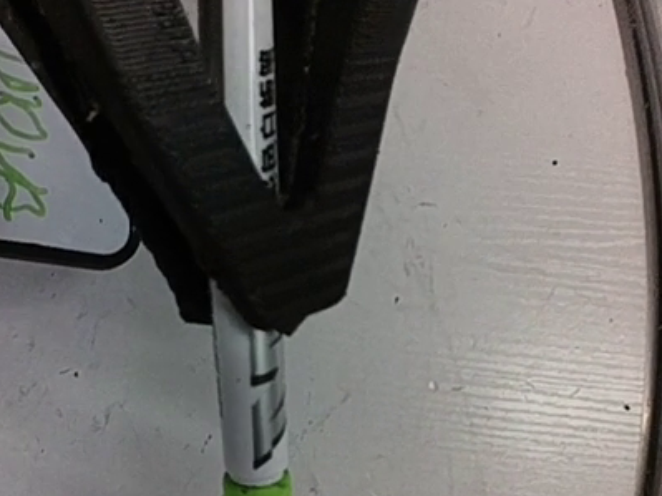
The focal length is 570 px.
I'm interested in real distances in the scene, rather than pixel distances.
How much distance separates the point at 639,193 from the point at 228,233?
0.24 metres

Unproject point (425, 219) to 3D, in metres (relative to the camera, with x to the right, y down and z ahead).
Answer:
(0.042, -0.013, 0.249)

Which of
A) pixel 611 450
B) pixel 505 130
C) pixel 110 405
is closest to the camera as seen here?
pixel 611 450

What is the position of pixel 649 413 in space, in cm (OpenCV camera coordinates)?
(13.8, 6.7, 21.0)

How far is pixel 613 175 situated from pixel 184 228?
24.0 centimetres

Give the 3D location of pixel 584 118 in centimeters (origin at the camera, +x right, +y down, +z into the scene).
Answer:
(12.7, -6.5, 25.9)

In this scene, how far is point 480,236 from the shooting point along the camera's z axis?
9.61 inches

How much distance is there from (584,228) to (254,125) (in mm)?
212

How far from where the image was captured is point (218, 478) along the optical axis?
0.22 m

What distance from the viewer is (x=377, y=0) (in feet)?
0.22

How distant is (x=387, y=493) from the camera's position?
212mm

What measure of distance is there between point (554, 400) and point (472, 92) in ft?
0.49

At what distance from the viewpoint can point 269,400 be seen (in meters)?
0.08

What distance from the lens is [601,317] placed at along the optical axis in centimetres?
22.6

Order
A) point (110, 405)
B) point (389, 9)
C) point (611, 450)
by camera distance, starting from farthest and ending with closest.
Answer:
1. point (110, 405)
2. point (611, 450)
3. point (389, 9)

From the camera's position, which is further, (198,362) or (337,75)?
(198,362)

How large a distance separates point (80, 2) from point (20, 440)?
251 millimetres

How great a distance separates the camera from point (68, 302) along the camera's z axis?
0.25 meters

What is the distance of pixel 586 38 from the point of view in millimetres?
275

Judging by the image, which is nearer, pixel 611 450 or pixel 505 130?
pixel 611 450

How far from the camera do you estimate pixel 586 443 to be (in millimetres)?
209

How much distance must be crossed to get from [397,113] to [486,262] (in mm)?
84

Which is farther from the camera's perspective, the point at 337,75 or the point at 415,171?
the point at 415,171
